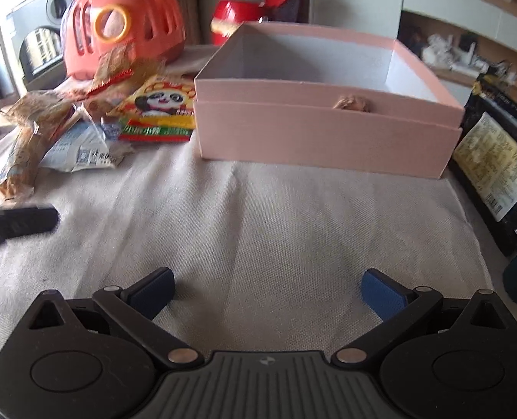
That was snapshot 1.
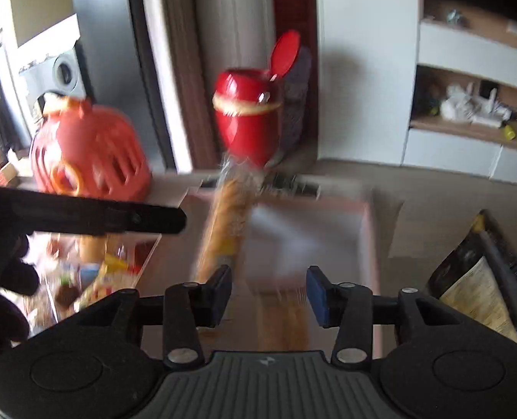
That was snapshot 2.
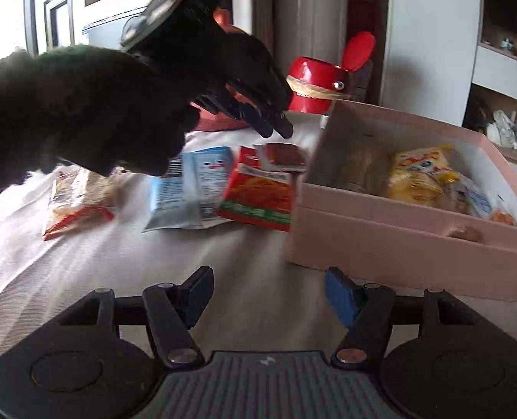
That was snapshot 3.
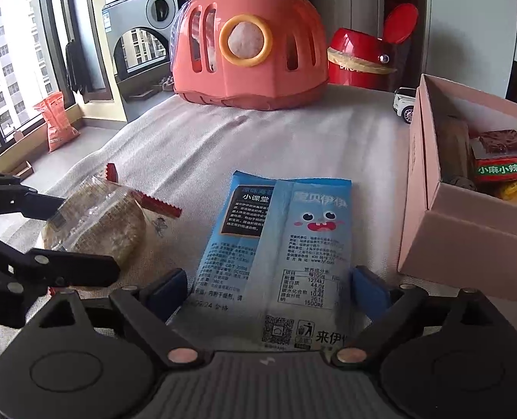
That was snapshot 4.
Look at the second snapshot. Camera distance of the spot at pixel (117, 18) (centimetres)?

Roughly 79.9cm.

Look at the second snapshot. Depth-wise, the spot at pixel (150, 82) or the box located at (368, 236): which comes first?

The box located at (368, 236) sits closer.

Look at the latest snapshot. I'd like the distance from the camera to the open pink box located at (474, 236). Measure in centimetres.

The open pink box located at (474, 236) sits about 11.2cm away.

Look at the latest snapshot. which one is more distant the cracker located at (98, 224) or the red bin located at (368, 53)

I think the red bin.

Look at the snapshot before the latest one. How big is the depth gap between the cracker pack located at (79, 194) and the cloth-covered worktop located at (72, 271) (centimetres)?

Close to 5.4cm.

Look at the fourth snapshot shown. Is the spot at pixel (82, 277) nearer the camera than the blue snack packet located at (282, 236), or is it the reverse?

The spot at pixel (82, 277) is nearer the lens.

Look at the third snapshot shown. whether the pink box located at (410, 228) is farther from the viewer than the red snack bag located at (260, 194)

no

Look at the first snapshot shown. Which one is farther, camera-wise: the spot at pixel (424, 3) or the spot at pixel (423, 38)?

My answer is the spot at pixel (423, 38).

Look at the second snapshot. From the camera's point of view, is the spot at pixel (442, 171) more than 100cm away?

yes

